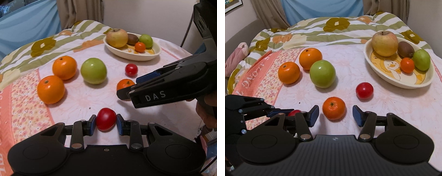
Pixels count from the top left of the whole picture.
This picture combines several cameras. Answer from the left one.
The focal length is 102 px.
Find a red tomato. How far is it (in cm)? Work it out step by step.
Location: (106, 119)
Opposite edges: (103, 131), (108, 107)
Size in pixels = sqrt((108 - 103)**2 + (131 - 107)**2) = 25 px
True size ~ 3.5 cm
Depth = focal length * true size / size in pixels = 102 * 3.5 / 25 = 14.3 cm
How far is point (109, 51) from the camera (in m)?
0.304
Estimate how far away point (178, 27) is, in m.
0.580
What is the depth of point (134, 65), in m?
0.223
